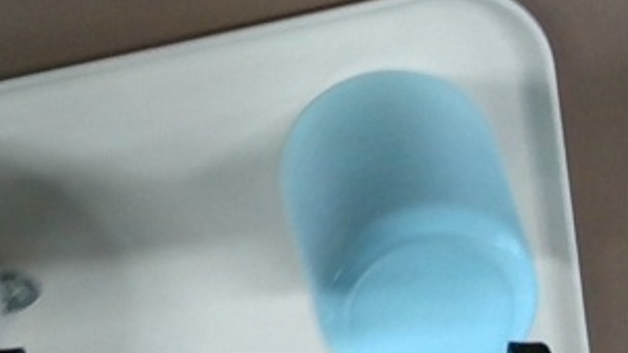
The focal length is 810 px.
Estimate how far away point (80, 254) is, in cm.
28.2
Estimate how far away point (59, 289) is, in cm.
28.5
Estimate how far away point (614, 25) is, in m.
0.27
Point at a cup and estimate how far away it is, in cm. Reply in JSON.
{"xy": [410, 235], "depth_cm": 19.6}
